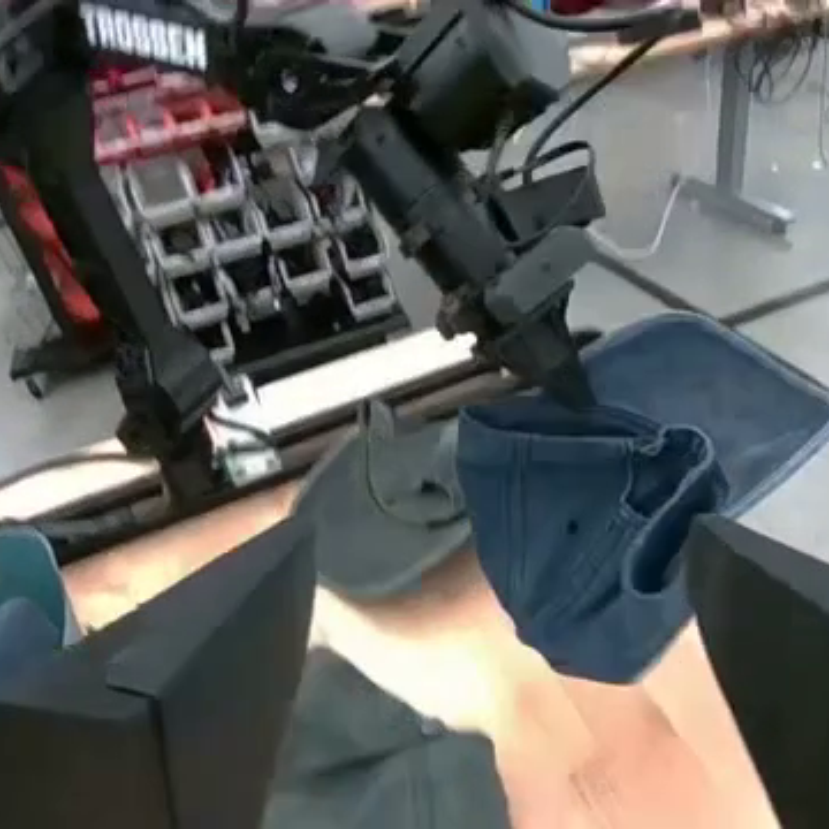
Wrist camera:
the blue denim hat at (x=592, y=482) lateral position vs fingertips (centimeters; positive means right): 8.2
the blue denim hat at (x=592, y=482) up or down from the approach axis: down
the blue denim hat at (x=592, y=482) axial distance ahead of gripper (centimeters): 27.7
